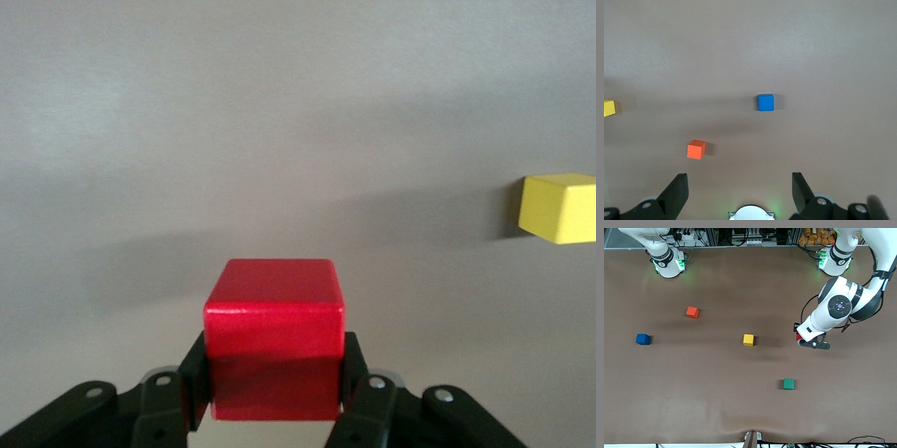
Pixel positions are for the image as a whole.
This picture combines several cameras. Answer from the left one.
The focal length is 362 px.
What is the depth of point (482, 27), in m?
0.29
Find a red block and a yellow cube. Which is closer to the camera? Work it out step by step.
Red block: pixel (274, 336), depth ≈ 13.0 cm
Yellow cube: pixel (560, 209), depth ≈ 28.9 cm
Depths: 13.0 < 28.9
Answer: red block
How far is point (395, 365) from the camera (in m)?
0.39
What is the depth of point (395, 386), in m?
0.12
